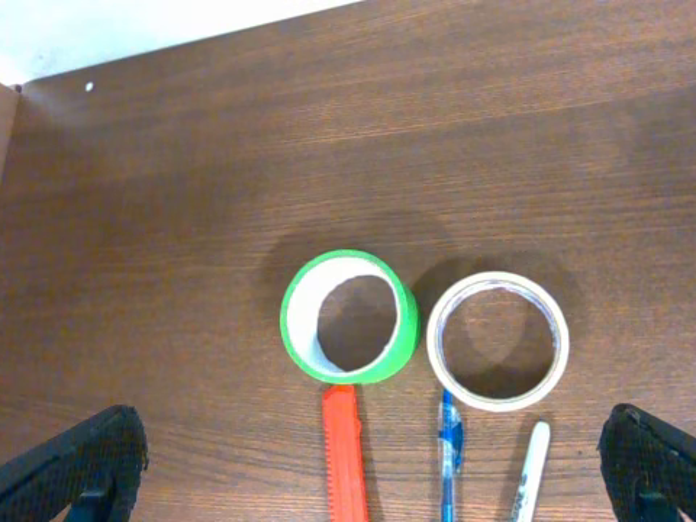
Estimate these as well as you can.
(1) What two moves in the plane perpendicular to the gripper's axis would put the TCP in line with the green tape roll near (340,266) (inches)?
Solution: 1.1 in to the left, 3.2 in down.
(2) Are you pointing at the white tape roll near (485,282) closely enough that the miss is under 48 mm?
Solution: No.
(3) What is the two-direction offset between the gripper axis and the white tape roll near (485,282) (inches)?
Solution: 3.0 in to the right, 3.3 in down.
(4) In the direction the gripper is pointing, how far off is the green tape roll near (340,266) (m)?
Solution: 0.238 m.
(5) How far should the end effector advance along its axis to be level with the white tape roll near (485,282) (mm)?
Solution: 217 mm.
